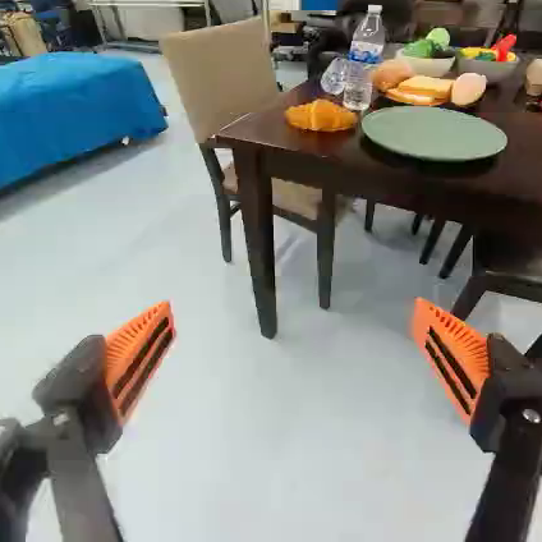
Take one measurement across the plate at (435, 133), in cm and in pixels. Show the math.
Physical span: about 25.2 cm
Endpoints: (361, 127), (506, 140)
Apparent span = sqrt((506 - 361)^2 + (140 - 127)^2) = 146 px
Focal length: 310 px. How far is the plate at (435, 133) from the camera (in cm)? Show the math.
Depth = focal length * physical span / apparent span = 310 * 25.2 / 146 = 53.5 cm
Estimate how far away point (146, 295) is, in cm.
118.9
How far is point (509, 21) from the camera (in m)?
2.799
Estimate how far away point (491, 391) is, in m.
0.111
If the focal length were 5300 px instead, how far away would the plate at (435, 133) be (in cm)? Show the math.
Depth = focal length * physical span / apparent span = 5300 * 25.2 / 146 = 914.8 cm
